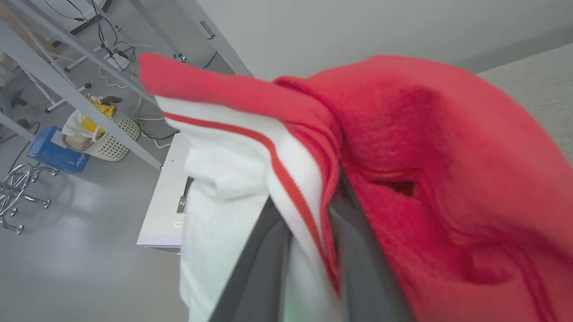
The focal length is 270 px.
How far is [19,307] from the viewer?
3.617 ft

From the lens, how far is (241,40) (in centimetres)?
47.6

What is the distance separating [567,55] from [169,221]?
78.1cm

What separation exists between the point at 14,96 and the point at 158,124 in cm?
174.9

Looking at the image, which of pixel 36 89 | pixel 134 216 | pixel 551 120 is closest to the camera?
pixel 551 120

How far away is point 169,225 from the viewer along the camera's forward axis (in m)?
0.666

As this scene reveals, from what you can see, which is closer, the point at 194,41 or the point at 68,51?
the point at 194,41

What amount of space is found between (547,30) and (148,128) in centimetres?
136.0

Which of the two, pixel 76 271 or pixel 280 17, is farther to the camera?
pixel 76 271

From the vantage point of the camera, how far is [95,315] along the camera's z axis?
2.943 feet

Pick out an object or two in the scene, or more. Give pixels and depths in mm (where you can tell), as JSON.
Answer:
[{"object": "white basket", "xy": [110, 139]}, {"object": "blue box", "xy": [55, 152], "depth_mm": 1205}, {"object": "garment", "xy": [442, 182]}]

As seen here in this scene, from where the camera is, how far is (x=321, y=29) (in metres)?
0.456

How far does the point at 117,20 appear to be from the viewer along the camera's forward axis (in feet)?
7.054

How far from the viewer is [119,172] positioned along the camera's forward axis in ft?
3.884

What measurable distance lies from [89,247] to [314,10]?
3.889ft

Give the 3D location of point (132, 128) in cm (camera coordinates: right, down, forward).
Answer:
(-67.4, -14.4, 117.9)

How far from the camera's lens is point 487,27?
17.70 inches

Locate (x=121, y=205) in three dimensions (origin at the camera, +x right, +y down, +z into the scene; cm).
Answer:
(-65.5, 17.6, 108.3)
